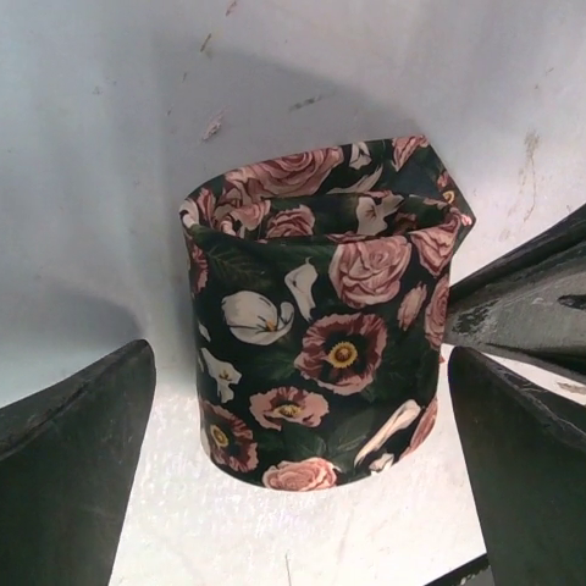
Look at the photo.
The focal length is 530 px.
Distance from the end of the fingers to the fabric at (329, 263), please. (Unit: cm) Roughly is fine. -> 5 cm
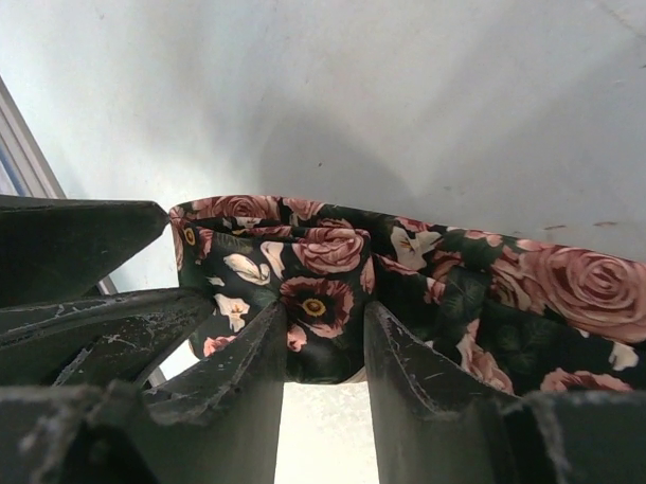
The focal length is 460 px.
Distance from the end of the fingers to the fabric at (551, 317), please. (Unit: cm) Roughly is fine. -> 7 cm
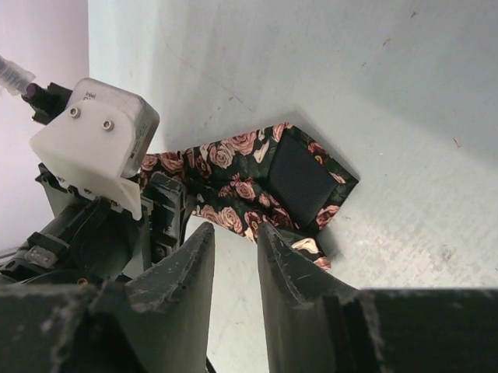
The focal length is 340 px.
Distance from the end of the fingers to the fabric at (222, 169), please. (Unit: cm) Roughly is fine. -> 14 cm
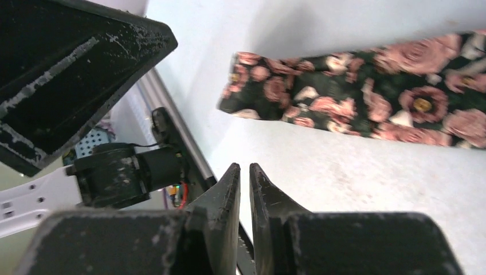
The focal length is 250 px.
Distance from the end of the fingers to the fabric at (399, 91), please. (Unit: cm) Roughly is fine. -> 11 cm
